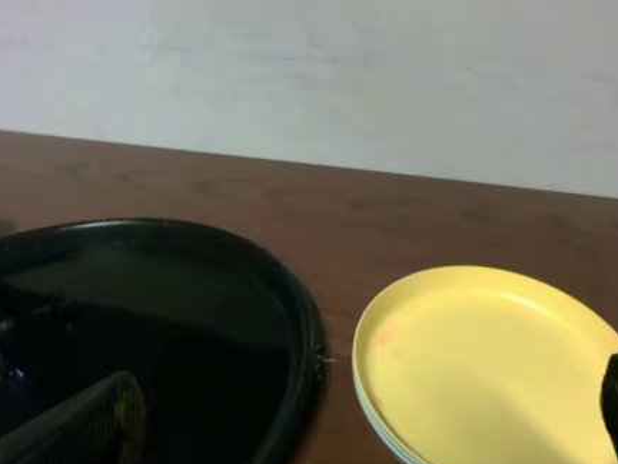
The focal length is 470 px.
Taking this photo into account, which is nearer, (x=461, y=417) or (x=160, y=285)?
(x=461, y=417)

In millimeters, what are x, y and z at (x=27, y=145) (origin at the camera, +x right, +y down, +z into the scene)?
(-406, -126, 720)

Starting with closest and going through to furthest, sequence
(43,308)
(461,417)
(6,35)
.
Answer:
1. (461,417)
2. (43,308)
3. (6,35)

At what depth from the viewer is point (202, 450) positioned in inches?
10.80

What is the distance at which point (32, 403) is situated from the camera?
30.8cm

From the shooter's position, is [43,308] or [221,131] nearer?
[43,308]

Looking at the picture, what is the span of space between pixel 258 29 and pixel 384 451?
495mm

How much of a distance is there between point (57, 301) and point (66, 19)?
1.431ft

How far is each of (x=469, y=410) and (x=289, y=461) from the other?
0.12 meters

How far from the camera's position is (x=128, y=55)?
25.39 inches

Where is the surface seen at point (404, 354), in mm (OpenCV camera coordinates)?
(68, 86, 322)

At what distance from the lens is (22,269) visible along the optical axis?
434 mm

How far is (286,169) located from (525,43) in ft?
1.08

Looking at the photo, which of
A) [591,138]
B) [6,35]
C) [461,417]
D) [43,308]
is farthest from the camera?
[6,35]

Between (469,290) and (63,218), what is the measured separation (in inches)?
16.69

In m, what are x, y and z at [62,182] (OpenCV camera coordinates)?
(-0.300, -0.061, 0.603)

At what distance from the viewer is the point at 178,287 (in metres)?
0.41

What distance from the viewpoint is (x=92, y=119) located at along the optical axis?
2.349ft

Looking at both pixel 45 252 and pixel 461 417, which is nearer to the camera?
pixel 461 417

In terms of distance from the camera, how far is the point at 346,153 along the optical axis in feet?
2.05

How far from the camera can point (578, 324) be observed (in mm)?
319

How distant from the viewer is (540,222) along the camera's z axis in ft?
1.64
